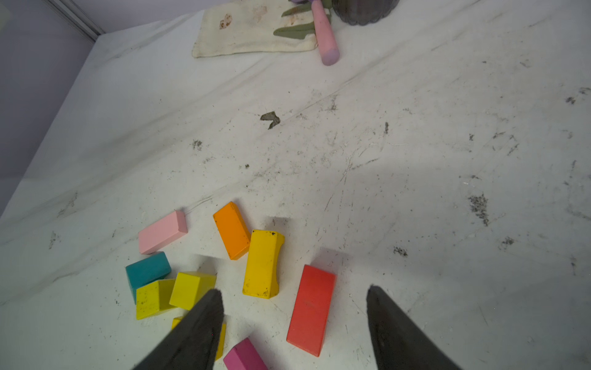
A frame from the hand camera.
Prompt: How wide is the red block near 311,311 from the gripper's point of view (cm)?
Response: 3.0 centimeters or so.

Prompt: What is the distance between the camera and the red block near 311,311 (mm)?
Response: Maybe 181 millimeters.

